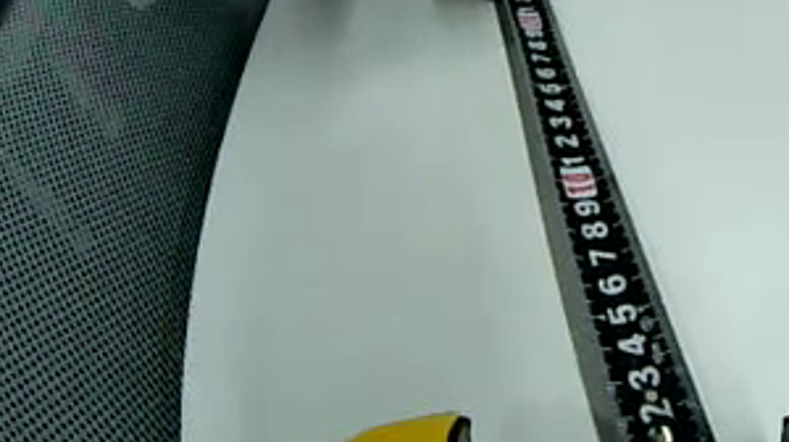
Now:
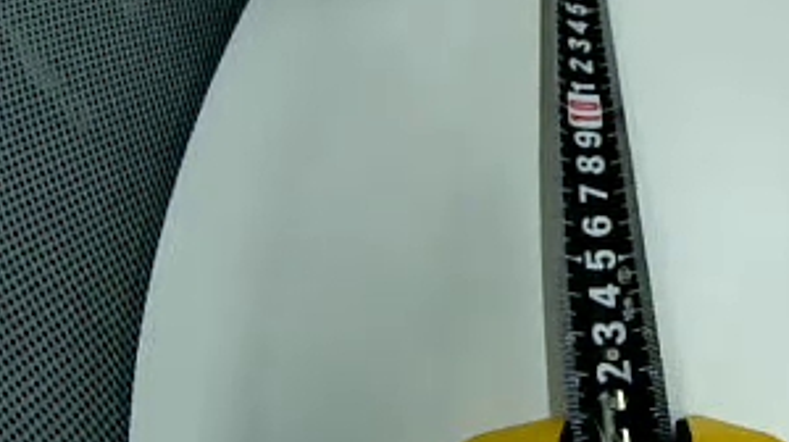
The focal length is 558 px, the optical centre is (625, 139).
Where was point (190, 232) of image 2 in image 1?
[213, 338]
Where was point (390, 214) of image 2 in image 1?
[408, 288]
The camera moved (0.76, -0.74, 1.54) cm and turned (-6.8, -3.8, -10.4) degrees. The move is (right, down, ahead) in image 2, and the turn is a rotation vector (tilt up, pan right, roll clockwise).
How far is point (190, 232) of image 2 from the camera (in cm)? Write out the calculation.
Same point in image 1: (213, 338)
Lens distortion: too large to triangulate
Depth by eye ≈ 15.6 cm
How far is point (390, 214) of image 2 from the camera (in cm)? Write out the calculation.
Same point in image 1: (408, 288)
Lens distortion: too large to triangulate
Depth by eye ≈ 16.3 cm
